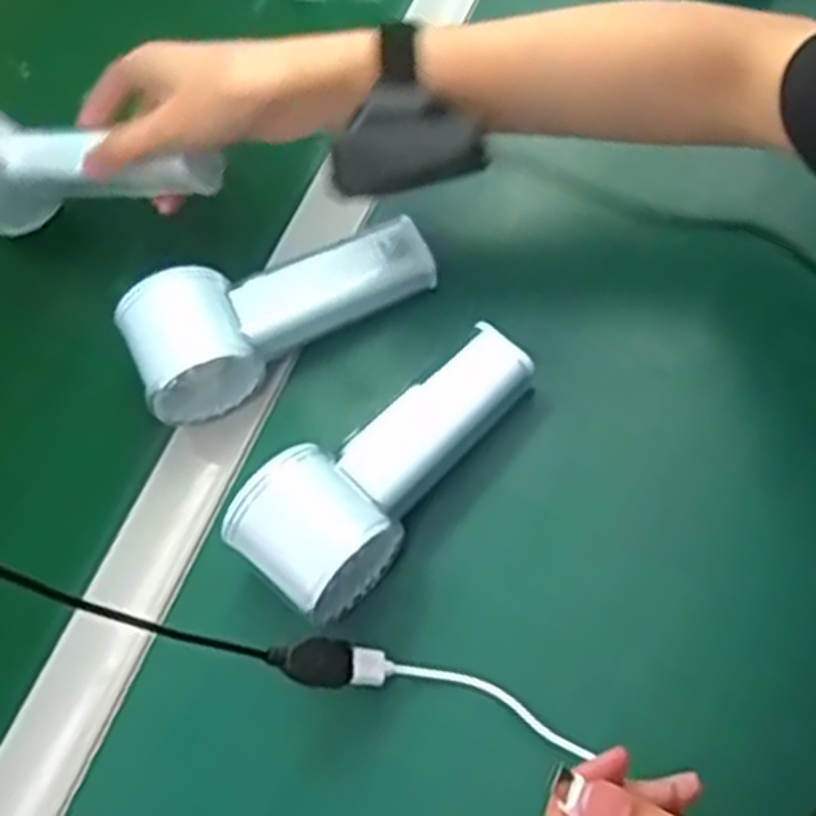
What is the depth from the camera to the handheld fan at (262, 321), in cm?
49.7
